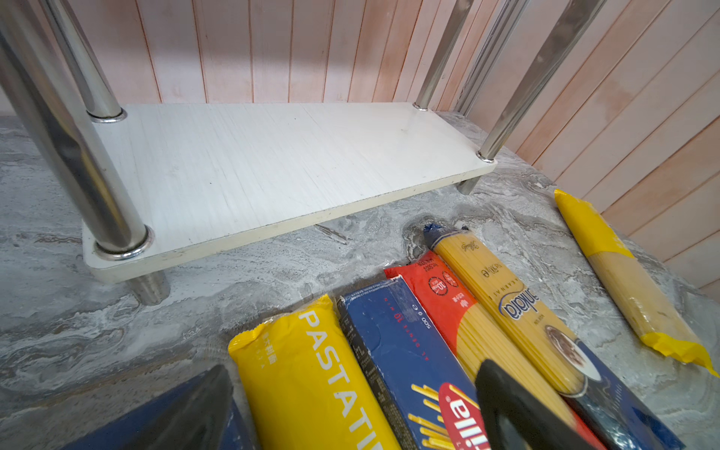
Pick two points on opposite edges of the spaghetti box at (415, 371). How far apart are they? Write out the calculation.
Physical size ~ 6.9 cm
Opposite edges: (374, 393), (452, 353)
Apparent size = sqrt((452 - 374)**2 + (393 - 353)**2) = 88 px
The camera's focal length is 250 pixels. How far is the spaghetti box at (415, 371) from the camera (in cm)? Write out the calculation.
Distance from the camera = focal length * physical size / apparent size = 250 * 6.9 / 88 = 19.6 cm
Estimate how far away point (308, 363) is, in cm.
18.2
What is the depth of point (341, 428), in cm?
16.2
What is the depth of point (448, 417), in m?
0.17
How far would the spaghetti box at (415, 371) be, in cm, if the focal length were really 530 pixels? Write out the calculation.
Distance from the camera = focal length * physical size / apparent size = 530 * 6.9 / 88 = 41.6 cm
